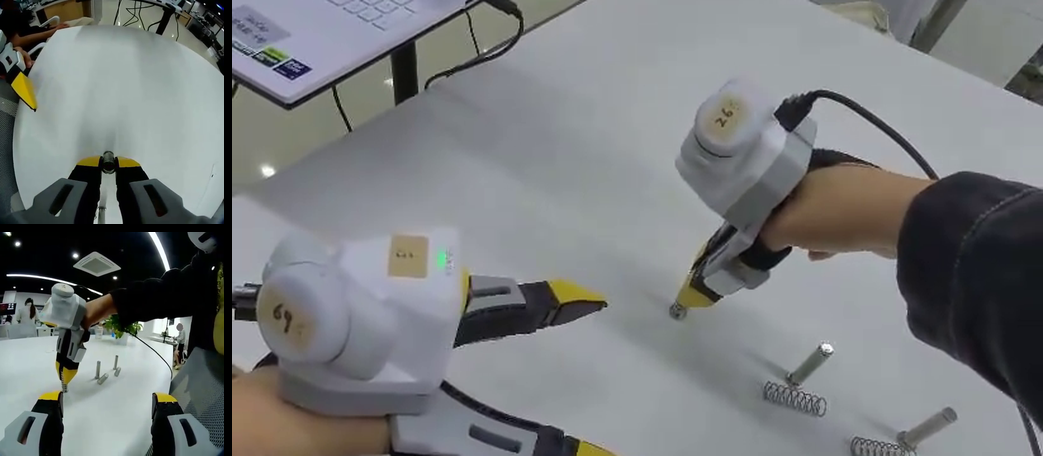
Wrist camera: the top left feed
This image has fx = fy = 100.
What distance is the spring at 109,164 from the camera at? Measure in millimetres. Roughly 103 mm from the viewpoint.
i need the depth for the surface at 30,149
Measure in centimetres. 13.7 cm or so.
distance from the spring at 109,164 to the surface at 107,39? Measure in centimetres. The distance is about 28.3 cm.
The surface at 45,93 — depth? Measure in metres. It's about 0.168 m away.
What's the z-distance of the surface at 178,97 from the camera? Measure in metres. It's roughly 0.186 m from the lens.
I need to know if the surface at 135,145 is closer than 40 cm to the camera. yes
